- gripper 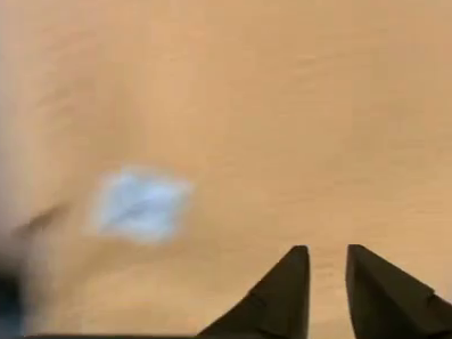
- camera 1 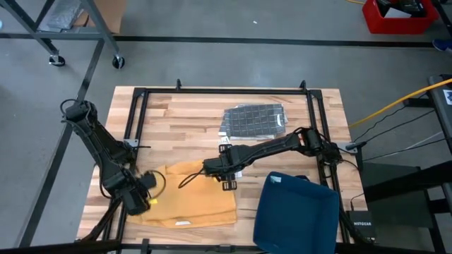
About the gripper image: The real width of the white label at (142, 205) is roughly 4.4 centimetres.
